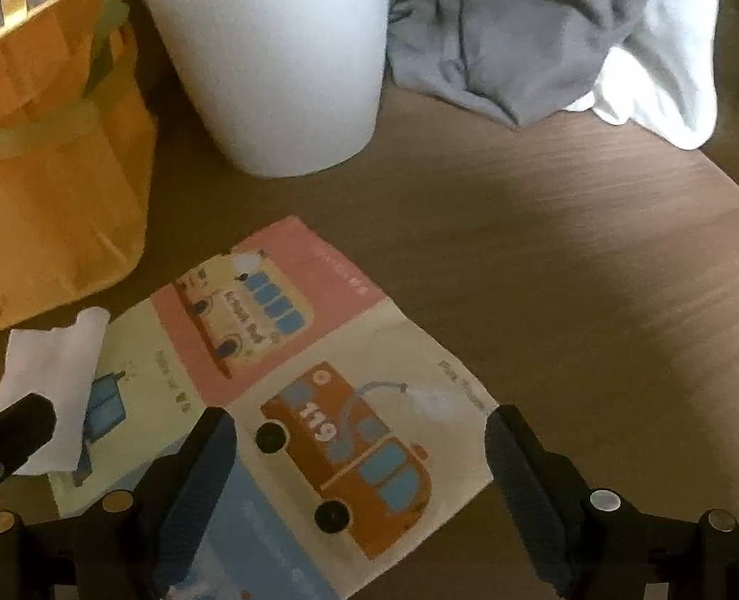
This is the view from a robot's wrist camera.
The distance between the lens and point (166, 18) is sixteen centimetres.
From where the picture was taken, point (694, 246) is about twenty centimetres away.
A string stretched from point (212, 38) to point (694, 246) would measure twenty-seven centimetres.
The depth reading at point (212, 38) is seventeen centimetres.
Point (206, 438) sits ten centimetres from the camera.
